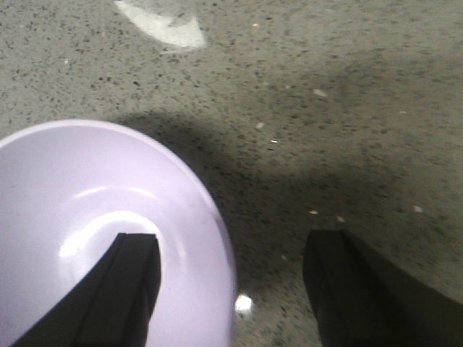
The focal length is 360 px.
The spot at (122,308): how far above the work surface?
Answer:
It's 0.122 metres up.
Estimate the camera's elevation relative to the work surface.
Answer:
The camera is at 0.202 metres.
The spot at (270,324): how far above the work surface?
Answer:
It's 0.000 metres up.
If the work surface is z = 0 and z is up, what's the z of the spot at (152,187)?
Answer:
Its height is 0.023 metres.
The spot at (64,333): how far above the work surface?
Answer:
It's 0.130 metres up.
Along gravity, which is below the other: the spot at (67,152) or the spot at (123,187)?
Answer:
The spot at (123,187) is lower.
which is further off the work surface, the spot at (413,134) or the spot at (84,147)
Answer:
The spot at (84,147) is higher.
